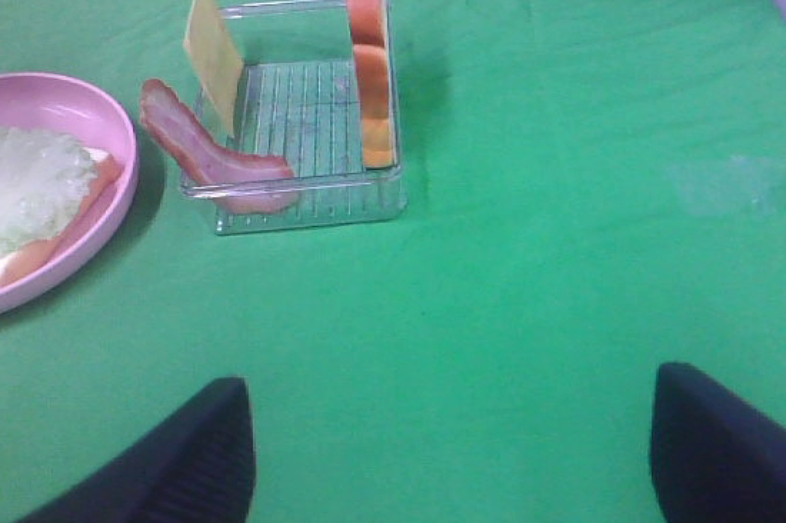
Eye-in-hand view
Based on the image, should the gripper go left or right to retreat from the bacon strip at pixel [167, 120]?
Right
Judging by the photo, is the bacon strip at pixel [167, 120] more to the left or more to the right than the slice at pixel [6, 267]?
Right
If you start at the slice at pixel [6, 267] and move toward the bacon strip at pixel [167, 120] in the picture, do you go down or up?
Up
